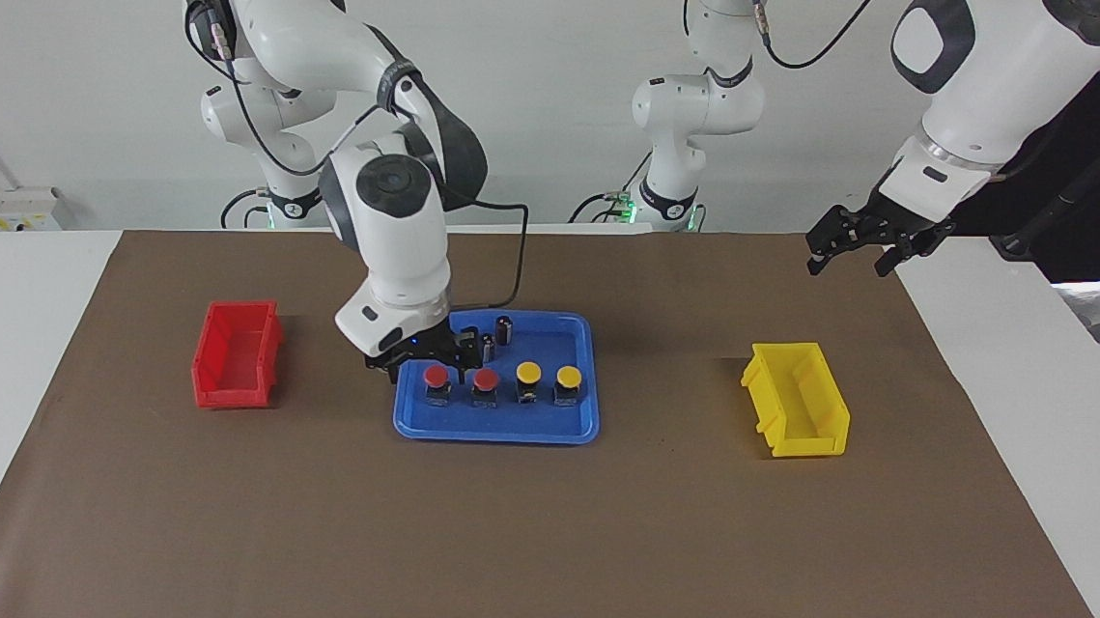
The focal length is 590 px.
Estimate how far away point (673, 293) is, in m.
1.150
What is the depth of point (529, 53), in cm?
157.7
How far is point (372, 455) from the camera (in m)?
0.947
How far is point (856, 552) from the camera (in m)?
0.870
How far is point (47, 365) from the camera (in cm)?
102.9
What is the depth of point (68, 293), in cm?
112.7
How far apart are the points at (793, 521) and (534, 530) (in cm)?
39.2
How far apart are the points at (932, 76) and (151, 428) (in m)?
1.121
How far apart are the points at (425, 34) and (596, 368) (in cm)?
103.9
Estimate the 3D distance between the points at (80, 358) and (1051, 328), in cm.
180.4
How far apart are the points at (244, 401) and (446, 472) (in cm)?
35.3
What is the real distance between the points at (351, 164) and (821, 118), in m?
1.725
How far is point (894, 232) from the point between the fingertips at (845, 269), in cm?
8.4
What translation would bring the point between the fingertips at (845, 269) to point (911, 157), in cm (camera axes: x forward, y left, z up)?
-18.3, 4.7, 8.7
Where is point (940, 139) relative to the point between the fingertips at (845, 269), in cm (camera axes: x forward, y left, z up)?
-19.6, 2.8, 10.0
